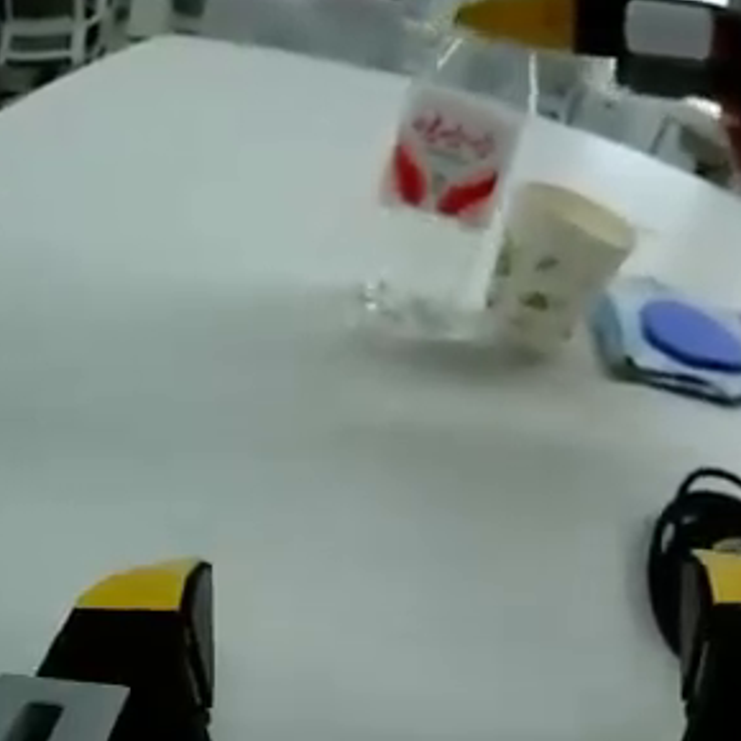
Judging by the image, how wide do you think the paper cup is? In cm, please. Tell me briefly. 5.4 centimeters or so.
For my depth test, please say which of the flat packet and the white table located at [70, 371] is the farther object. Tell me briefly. It's the flat packet.
